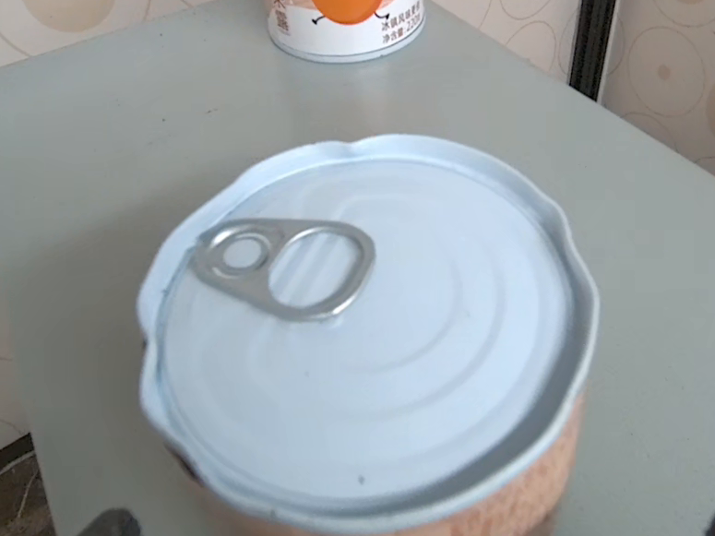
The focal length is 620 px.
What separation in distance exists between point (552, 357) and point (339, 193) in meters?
0.051

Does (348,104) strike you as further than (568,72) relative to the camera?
No

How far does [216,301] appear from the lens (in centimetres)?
10.5

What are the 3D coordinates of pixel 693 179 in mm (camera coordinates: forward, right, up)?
(198, 114, 28)

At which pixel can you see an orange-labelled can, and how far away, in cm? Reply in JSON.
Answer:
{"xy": [368, 330], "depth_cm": 9.8}

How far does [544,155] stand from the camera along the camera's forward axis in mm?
214

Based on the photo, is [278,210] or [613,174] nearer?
[278,210]

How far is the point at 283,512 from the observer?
0.082 meters

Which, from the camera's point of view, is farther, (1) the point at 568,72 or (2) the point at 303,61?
(1) the point at 568,72

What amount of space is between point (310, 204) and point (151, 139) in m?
0.144

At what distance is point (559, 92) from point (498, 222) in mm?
150

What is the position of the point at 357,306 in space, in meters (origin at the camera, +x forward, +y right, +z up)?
(0.101, 0.000, -0.005)

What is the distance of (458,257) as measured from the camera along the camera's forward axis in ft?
0.347

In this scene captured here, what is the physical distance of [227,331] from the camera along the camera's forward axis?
0.101 meters

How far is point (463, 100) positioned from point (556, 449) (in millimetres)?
176

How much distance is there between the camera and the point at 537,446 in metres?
0.084

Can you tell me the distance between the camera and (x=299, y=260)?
0.358 ft

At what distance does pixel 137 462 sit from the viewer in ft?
0.520
